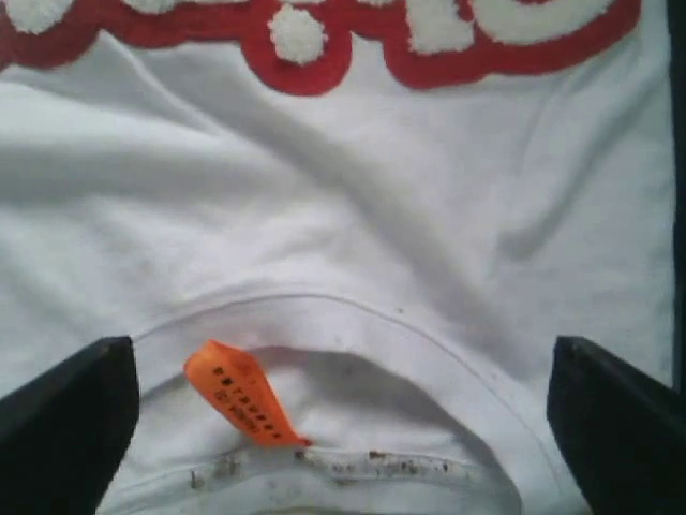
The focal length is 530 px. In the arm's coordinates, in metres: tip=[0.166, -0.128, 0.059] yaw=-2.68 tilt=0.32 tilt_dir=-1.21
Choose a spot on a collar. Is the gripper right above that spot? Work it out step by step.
Collar: at (323, 311)
Spot straight below the gripper: (339, 319)
Offset right in the picture ≈ -0.006 m
Offset up in the picture ≈ 0.002 m
Picture right, in the arm's axes = (cos(yaw), sin(yaw)) = (cos(-2.68), sin(-2.68)) = (-0.895, -0.445)
Picture up, in the arm's axes = (-sin(yaw), cos(yaw)) = (0.445, -0.895)
Move = offset right * picture right + offset up * picture up = -0.006 * (-0.895, -0.445) + 0.002 * (0.445, -0.895) = (0.006, 0.001) m
Target = tip + move = (0.166, -0.128) + (0.006, 0.001) = (0.172, -0.127) m
Distance to move = sqrt(0.006^2 + 0.001^2) = 0.006 m
Lined up (within 0.02 m)? 0.006 < 0.02, so yes
